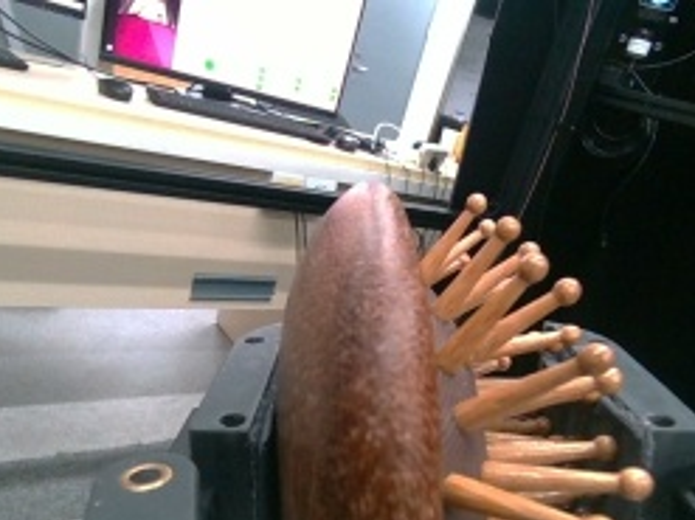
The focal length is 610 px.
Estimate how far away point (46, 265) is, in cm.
121.4
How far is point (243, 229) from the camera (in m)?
1.38
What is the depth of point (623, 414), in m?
0.09
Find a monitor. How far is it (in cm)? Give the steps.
Pixel: (268, 49)
Edges: (99, 56), (350, 56)
Size in the image = 350 - 99 = 251 px
Actual size: about 62.2 cm
Distance from the camera = focal length * actual size / size in the image = 610 * 62.2 / 251 = 151.2 cm
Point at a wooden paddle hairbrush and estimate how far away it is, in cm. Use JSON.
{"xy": [434, 484], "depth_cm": 7.0}
